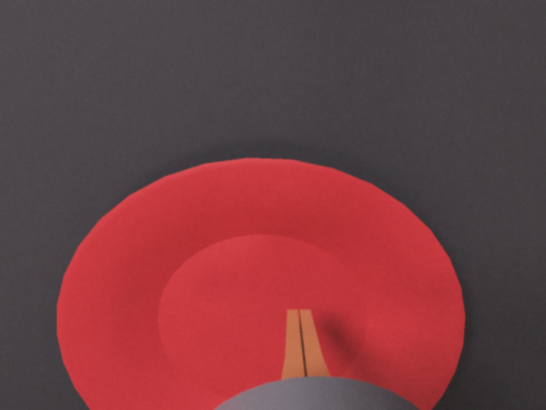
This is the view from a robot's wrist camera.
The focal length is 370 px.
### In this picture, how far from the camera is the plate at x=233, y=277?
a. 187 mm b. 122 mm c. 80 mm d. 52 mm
a

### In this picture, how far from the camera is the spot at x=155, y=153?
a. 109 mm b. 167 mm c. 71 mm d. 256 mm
b

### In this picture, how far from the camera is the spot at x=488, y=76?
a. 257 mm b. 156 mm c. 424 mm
b

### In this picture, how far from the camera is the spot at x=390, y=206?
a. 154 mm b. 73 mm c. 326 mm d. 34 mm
a

